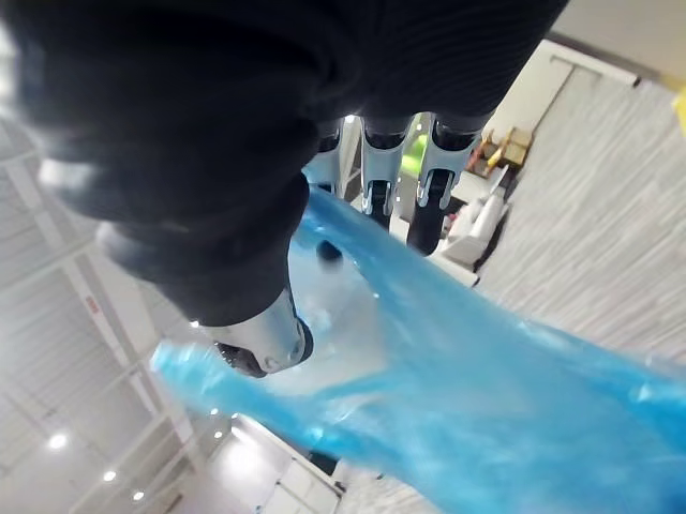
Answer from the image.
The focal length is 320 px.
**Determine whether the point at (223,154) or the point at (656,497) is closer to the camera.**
The point at (223,154).

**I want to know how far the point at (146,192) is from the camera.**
1.8 inches.

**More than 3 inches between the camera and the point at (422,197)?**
Yes.

